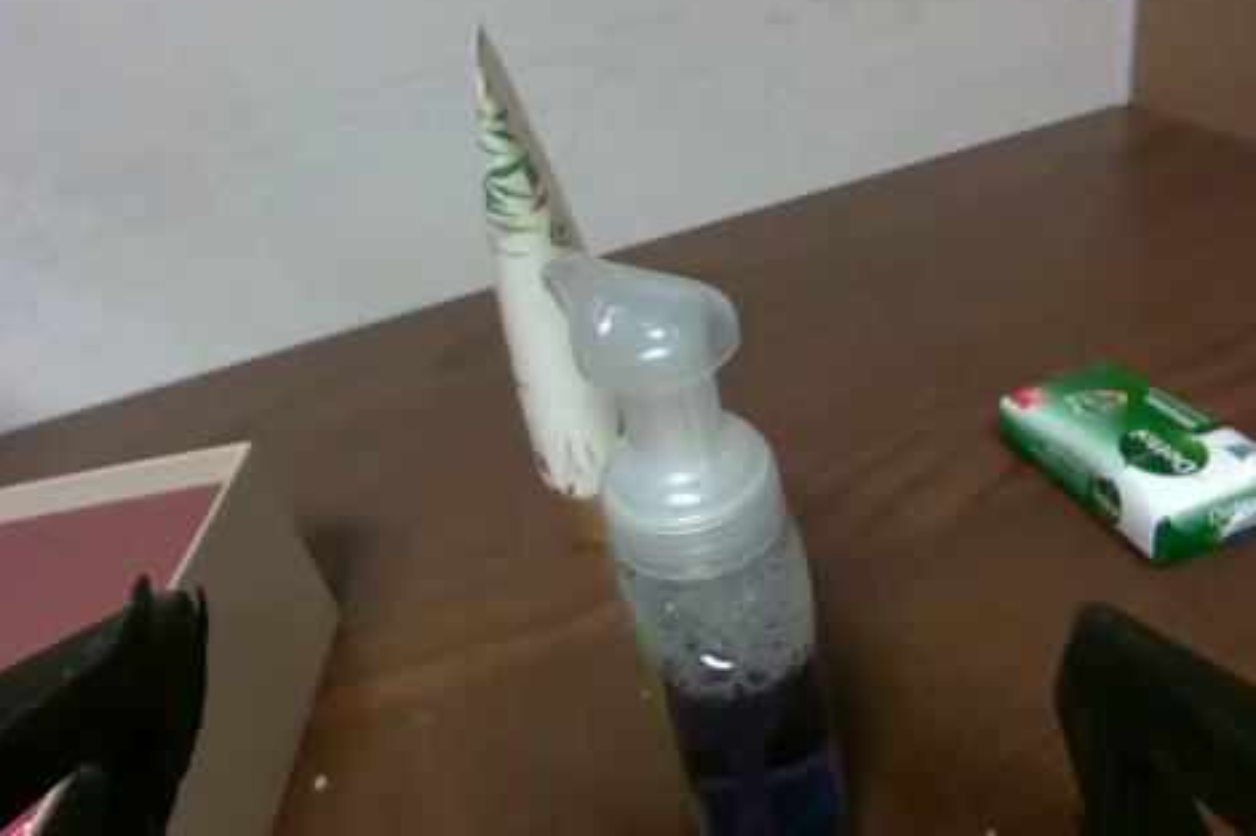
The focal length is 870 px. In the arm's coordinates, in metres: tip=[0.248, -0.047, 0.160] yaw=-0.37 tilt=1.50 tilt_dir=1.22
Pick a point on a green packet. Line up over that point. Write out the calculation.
Green packet: at (1166, 474)
Spot straight below the gripper: below the picture
Offset right in the picture: about 0.152 m
Offset up in the picture: about 0.176 m
Picture right, in the arm's axes = (cos(yaw), sin(yaw)) = (cos(-0.37), sin(-0.37)) = (0.932, -0.362)
Picture up, in the arm's axes = (-sin(yaw), cos(yaw)) = (0.362, 0.932)
Move = offset right * picture right + offset up * picture up = 0.152 * (0.932, -0.362) + 0.176 * (0.362, 0.932) = (0.205, 0.109) m
New position = tip + move = (0.248, -0.047) + (0.205, 0.109) = (0.453, 0.062) m
Length of the move = sqrt(0.205^2 + 0.109^2) = 0.232 m
Lined up to begin with (within 0.02 m)? 0.232 >= 0.02, so no
